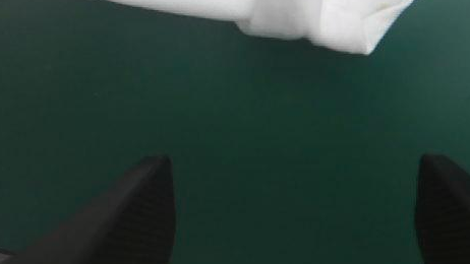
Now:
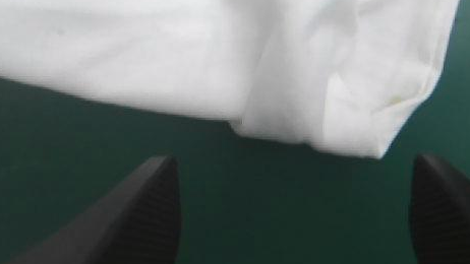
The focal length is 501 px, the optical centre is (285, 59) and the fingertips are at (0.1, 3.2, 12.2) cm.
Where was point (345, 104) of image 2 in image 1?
[339, 9]
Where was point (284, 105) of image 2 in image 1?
[287, 1]
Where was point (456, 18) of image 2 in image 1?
out of view
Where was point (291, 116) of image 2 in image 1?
[293, 11]
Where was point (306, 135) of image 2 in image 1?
[306, 29]
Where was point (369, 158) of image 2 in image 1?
[358, 54]
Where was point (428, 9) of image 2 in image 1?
out of view
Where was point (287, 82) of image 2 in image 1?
out of view
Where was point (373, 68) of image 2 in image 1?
out of view
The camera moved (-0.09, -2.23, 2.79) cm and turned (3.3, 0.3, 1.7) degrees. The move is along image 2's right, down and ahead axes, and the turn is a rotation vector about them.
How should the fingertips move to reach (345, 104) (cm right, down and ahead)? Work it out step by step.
Same point in image 1: (339, 9)
Lens distortion: small
Corrected for the turn = (339, 9) rotated by (-3.3, -0.3, -1.7) degrees = (335, 36)
Shift in y = 36 - 104 = -68 px
Pixels from centre = 36 - 59 = -23 px
Depth = (focal length * move down - pixels from centre * move ahead) / shift = (501 * (-2.23) - (-23) * 2.79) / (-68) = (-1117.23 - (-64.17)) / (-68) = -1053.06 / (-68) = 15.5 cm
Right of the camera = (x - centre x) * depth / focal length = (345 - 285) * 15.5 / 501 = 1.9 cm
Down from the camera = (y - centre y) * depth / focal length = (104 - 59) * 15.5 / 501 = 1.4 cm
Offset = (right, down, depth) - fingertips = (1.9, 1.4, 15.5) - (0.1, 3.2, 12.2) = (1.8, -1.8, 3.3) cm
Between the fingers? no
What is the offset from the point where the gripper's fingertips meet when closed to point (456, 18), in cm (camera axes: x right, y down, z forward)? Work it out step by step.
Same point in image 1: out of view, so can't triangulate
Depth by eye ≈ 15.8 cm
Right of the camera = (x - centre x) * depth / focal length = (456 - 285) * 15.8 / 501 = 5.4 cm
Down from the camera = (y - centre y) * depth / focal length = (18 - 59) * 15.8 / 501 = -1.3 cm
Offset = (right, down, depth) - fingertips = (5.4, -1.3, 15.8) - (0.1, 3.2, 12.2) = (5.3, -4.5, 3.6) cm
Between the fingers? no
